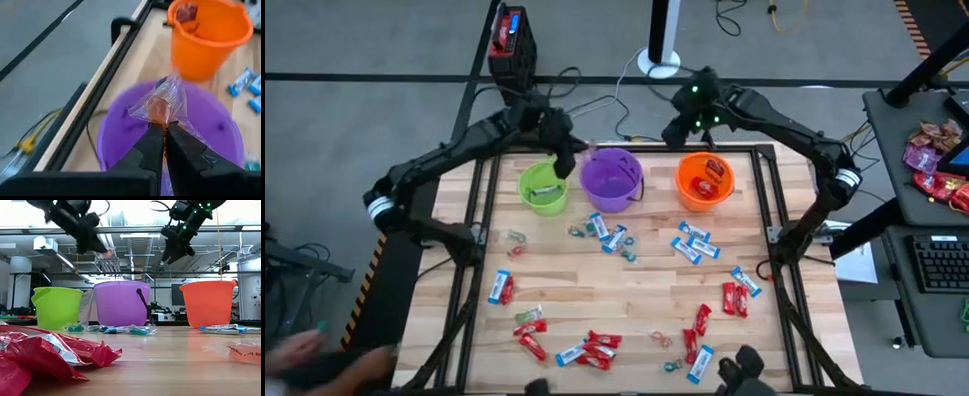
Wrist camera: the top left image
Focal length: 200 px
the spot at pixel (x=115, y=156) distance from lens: 29.4 centimetres
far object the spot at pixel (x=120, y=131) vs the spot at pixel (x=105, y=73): the spot at pixel (x=105, y=73)
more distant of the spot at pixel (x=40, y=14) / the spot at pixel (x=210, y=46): the spot at pixel (x=40, y=14)
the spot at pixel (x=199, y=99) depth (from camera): 28.3 centimetres
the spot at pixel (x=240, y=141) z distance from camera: 23.0 centimetres
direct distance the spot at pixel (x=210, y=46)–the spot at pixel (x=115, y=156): 23.8 centimetres
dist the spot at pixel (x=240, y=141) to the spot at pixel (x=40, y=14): 220.4 centimetres
